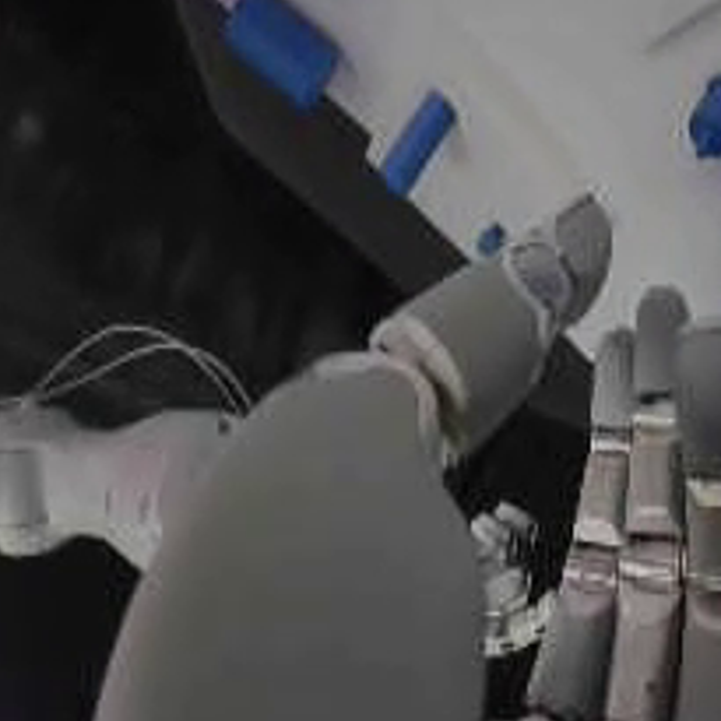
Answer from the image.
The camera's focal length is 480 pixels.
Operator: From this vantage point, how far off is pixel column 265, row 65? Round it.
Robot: Approximately 24 cm.
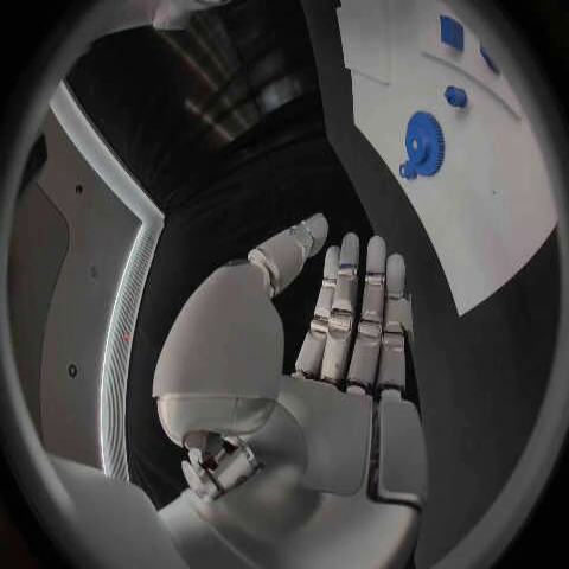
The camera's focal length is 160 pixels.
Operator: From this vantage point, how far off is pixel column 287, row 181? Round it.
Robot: Approximately 87 cm.
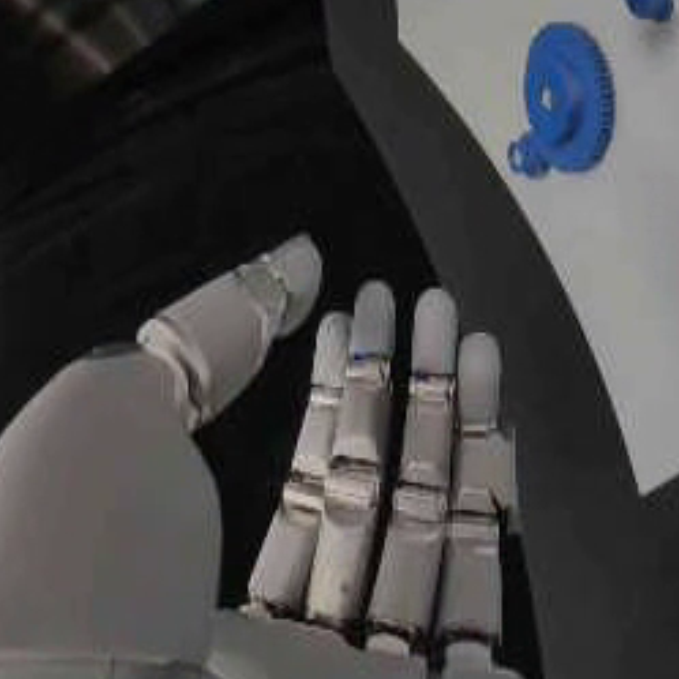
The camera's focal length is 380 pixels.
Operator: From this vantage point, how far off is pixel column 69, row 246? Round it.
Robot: Approximately 87 cm.
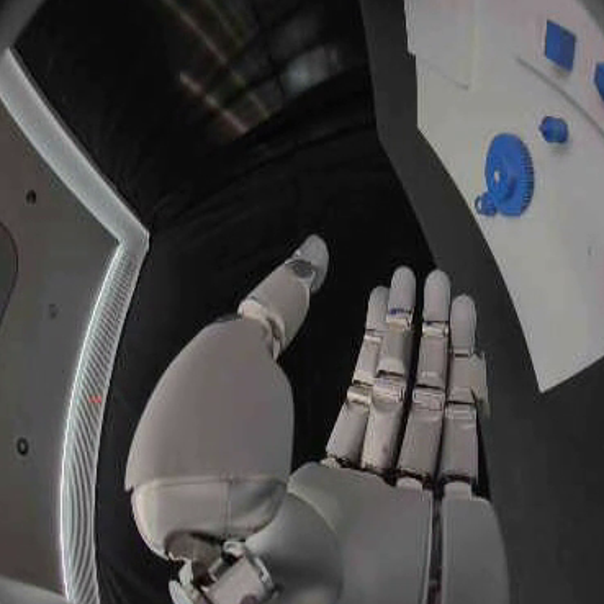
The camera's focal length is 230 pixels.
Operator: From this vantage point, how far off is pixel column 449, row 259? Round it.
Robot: Approximately 34 cm.
